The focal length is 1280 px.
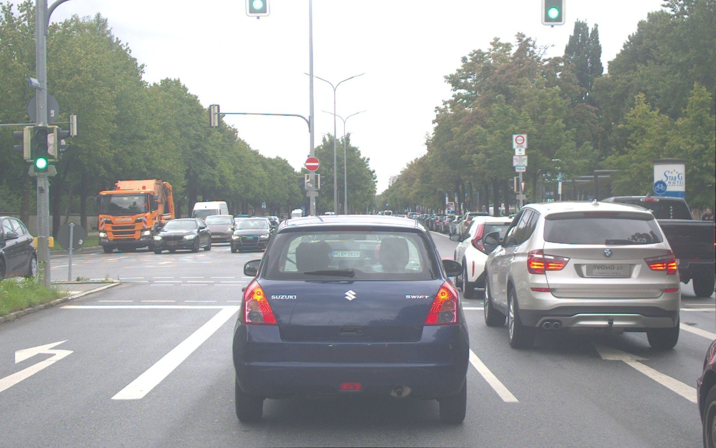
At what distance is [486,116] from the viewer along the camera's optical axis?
73.5m

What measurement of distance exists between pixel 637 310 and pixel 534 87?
55645mm

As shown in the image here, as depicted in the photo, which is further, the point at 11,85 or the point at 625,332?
the point at 11,85

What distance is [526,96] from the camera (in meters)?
74.6

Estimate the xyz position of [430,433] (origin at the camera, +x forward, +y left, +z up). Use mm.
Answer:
(8898, -525, -1479)

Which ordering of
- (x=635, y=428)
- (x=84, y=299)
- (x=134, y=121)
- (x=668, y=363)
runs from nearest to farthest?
(x=635, y=428), (x=668, y=363), (x=84, y=299), (x=134, y=121)

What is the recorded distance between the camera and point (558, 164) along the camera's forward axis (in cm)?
6520

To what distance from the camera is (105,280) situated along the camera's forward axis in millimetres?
26964

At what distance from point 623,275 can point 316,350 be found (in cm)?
575

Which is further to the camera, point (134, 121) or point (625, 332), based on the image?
point (134, 121)

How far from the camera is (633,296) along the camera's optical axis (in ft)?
43.8

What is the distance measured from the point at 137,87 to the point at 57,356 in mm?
60276

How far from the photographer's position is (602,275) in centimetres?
1348

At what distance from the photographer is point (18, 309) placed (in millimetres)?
17820

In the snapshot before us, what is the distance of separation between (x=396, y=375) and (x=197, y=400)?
2616 millimetres

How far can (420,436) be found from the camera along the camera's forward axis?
8.68 metres

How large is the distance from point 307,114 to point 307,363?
149ft

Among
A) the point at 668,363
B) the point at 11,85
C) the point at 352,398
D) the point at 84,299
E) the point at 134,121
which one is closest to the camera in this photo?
the point at 352,398

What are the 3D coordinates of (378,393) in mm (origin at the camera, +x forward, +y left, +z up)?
(8512, -154, -1152)

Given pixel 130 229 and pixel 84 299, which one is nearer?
pixel 84 299

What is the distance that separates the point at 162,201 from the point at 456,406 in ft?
167

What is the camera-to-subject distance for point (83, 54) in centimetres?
6528

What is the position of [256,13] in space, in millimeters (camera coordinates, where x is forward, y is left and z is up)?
(23938, 1869, 3831)
